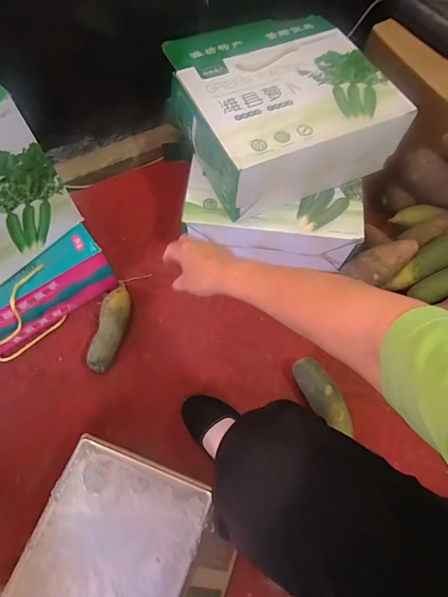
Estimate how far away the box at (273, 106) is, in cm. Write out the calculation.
Endpoints: (202, 172), (411, 102)
Actual span: about 42.9 cm
Span in the image = sqrt((411 - 202)^2 + (172 - 102)^2) = 220 px
Focal length: about 380 px
Distance = focal length * actual span / span in the image = 380 * 42.9 / 220 = 74.1 cm
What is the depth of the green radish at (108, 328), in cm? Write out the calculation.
Endpoints: (123, 284), (97, 373)
Actual span: about 18.5 cm
Span in the image = sqrt((123 - 97)^2 + (373 - 284)^2) = 93 px
Distance = focal length * actual span / span in the image = 380 * 18.5 / 93 = 75.6 cm
